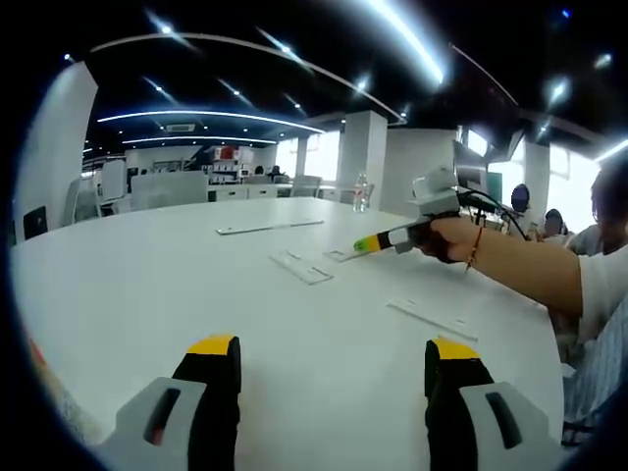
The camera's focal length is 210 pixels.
- What's the camera depth reading for the long white strip at (271, 227)?
- 19.4 inches
- From where the camera sits, does the spot at (417, 383) lie nearer than the spot at (203, 141)?
- yes
- Tell me whether the shorter strip at (433, 320) is closer to the camera than the spot at (252, 249).
- yes
- If I drew a straight line from the long white strip at (271, 227) to the shorter strip at (433, 320), how long would it be?
- 16.1 inches
- The spot at (400, 117) or the spot at (368, 329), which one's closer?
- the spot at (368, 329)
